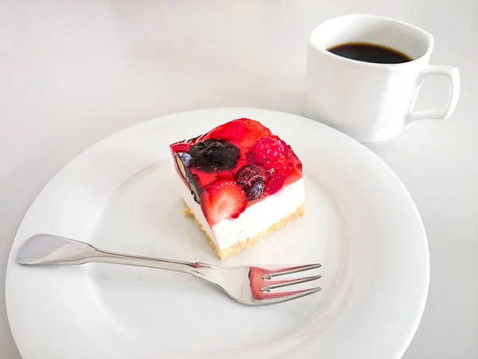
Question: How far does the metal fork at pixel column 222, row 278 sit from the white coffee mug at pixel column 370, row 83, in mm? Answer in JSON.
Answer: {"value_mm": 142}

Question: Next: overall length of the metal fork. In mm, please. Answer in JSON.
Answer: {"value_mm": 151}

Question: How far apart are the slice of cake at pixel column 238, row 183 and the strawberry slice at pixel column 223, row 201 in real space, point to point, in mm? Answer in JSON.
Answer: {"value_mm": 12}

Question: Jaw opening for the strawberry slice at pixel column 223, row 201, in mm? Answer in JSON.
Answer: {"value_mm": 24}

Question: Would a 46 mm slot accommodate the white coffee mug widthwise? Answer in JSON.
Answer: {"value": false}

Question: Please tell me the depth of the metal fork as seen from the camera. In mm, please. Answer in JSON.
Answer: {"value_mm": 321}

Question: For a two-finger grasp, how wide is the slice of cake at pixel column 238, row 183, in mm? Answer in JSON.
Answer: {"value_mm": 64}

